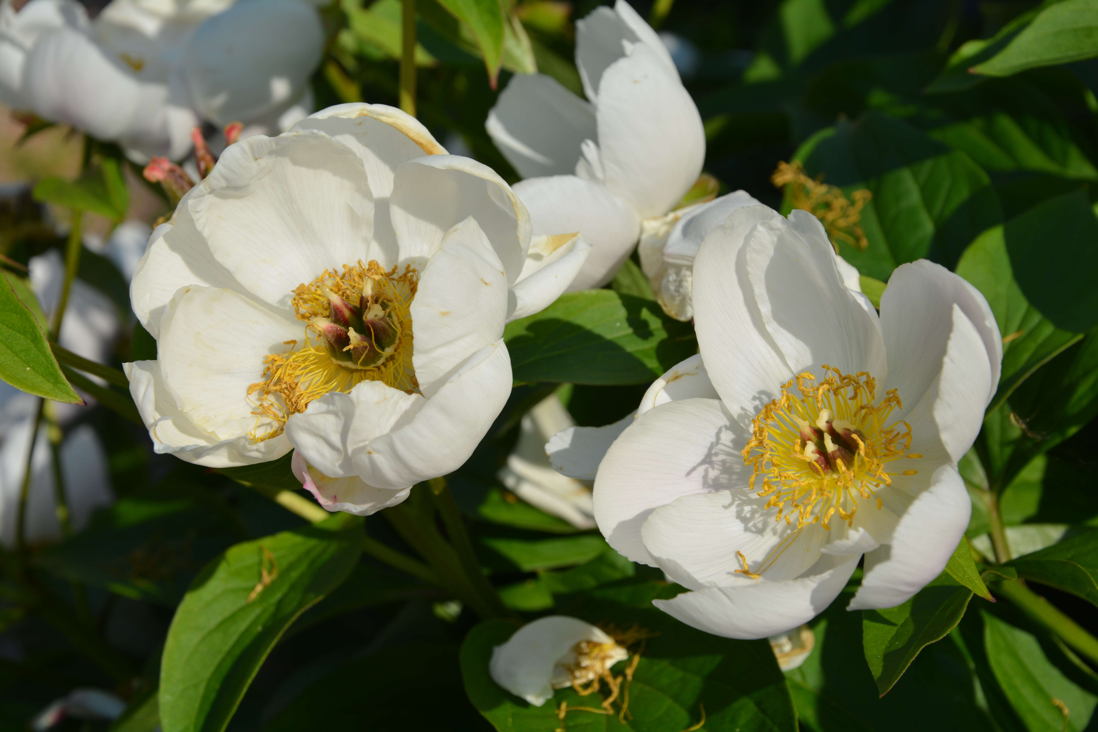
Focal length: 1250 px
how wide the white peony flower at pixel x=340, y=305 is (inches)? 4.5 in
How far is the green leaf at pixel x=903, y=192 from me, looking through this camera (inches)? 15.1 in
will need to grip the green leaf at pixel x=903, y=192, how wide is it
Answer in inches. 1.8 in
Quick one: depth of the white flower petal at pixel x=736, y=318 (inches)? 12.0 in
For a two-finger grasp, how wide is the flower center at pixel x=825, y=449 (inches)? 1.4 in
